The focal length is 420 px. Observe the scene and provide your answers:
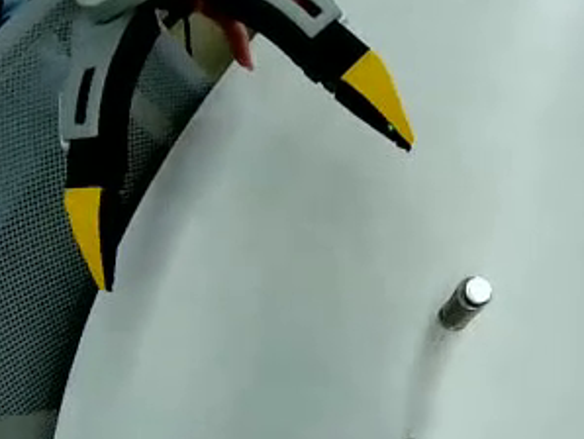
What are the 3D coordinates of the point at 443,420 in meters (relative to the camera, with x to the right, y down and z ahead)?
(0.075, 0.105, 0.186)

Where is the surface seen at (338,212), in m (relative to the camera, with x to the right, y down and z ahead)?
(0.027, -0.004, 0.248)

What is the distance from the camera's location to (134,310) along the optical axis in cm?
24.8

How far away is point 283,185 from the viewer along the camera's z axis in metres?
0.263

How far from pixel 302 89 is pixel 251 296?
15.4 centimetres

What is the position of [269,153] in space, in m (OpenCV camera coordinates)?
(-0.016, -0.044, 0.276)

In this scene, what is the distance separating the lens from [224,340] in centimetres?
22.9

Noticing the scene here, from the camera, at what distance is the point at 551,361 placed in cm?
18.6

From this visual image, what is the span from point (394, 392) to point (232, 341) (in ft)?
0.312

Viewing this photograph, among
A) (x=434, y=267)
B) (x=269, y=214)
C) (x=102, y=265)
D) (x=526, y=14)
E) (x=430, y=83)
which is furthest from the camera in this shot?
(x=526, y=14)

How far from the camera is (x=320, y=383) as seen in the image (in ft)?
0.684

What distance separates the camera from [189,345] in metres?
0.232

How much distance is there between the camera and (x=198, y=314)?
0.782 ft

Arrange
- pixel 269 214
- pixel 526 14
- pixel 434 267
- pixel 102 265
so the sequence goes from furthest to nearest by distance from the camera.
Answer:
1. pixel 526 14
2. pixel 269 214
3. pixel 434 267
4. pixel 102 265

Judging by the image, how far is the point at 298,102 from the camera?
0.291 metres

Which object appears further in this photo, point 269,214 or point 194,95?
point 194,95

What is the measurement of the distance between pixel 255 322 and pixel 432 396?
106 millimetres

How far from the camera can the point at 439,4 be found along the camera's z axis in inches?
12.70

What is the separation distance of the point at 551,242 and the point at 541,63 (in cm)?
16.4

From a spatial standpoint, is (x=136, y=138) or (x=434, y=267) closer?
(x=434, y=267)

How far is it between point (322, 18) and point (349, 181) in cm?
11.0

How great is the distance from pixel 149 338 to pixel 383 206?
16.3 cm

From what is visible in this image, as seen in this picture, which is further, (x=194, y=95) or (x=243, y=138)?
(x=194, y=95)
